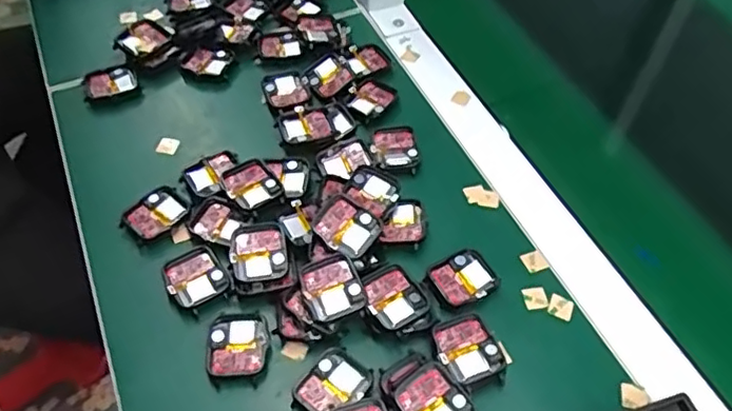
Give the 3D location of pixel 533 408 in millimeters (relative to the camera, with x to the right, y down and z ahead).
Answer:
(104, 126, 386)

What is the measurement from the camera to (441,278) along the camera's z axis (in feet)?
1.41

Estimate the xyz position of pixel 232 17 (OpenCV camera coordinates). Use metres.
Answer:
(-0.126, -0.178, 0.589)

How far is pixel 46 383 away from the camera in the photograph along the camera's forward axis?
3.401 feet

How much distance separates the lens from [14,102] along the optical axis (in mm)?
873

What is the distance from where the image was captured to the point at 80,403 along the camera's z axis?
3.608 feet

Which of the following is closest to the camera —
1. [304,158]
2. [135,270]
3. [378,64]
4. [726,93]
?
[135,270]

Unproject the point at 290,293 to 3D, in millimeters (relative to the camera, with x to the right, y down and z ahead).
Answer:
(-50, 58, 410)

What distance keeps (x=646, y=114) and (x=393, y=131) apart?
0.66m

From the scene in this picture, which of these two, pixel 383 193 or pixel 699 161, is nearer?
pixel 383 193

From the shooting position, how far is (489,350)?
1.270 feet

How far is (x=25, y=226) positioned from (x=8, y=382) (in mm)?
461

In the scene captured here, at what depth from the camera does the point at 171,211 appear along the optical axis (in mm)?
466

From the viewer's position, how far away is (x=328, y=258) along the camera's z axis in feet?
1.35

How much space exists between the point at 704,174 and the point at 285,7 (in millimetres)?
761

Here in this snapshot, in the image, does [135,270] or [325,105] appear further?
[325,105]

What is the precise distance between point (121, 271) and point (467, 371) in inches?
9.77

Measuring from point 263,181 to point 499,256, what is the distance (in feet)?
0.60

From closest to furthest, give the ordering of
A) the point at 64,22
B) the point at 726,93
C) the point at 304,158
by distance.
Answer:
the point at 304,158, the point at 64,22, the point at 726,93

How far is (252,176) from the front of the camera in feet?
1.54

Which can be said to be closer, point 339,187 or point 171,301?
point 171,301

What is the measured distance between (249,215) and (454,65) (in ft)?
0.82

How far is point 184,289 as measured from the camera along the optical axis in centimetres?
42.0
